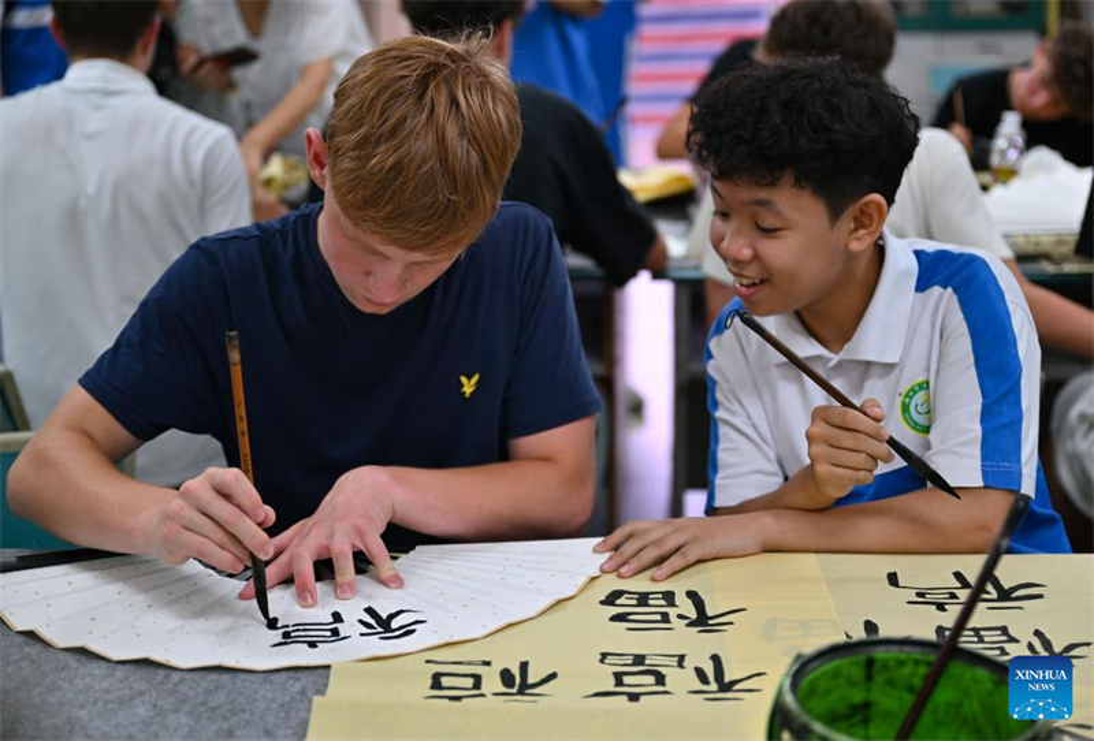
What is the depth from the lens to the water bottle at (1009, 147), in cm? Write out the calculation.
Edges: (1019, 113), (995, 182)
Actual size across the view ≈ 18.3 cm
Size in the image = √((1019 − 995)² + (182 − 113)²) = 73 px
Focal length ≈ 1240 px
Distance from the camera = focal length × actual size / size in the image = 1240 × 18.3 / 73 = 310.8 cm
